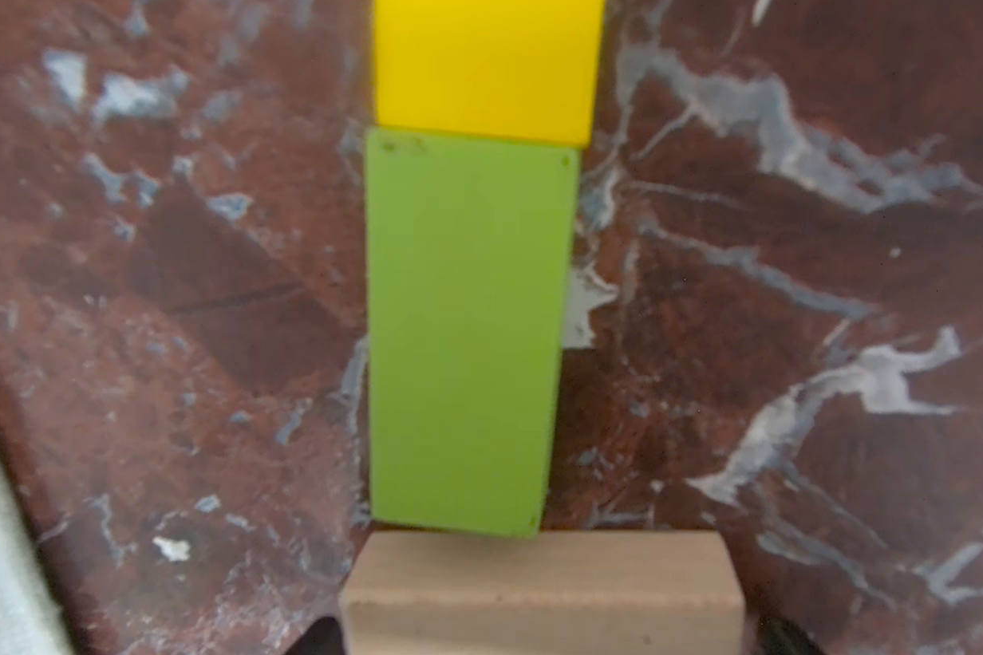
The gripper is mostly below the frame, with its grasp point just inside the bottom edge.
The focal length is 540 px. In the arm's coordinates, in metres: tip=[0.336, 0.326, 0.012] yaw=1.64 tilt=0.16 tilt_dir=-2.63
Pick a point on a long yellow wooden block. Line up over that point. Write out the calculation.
Long yellow wooden block: pixel (558, 641)
Going straight down, the gripper lands at: (553, 639)
Offset right in the image ≈ 0.001 m
Offset up in the image ≈ 0.012 m
Image right, in the arm's axes = (cos(yaw), sin(yaw)) = (cos(1.64), sin(1.64)) = (-0.069, 0.998)
Image up, in the arm's axes = (-sin(yaw), cos(yaw)) = (-0.998, -0.069)
Move = offset right * image right + offset up * image up = 0.001 * (-0.069, 0.998) + 0.012 * (-0.998, -0.069) = (-0.012, 0.000) m
Goal = tip + move = (0.336, 0.326) + (-0.012, 0.000) = (0.324, 0.326) m
Distance to move = sqrt((-0.012)^2 + 0.000^2) = 0.012 m
Lined up to begin with (within 0.02 m)? 0.012 < 0.02, so yes
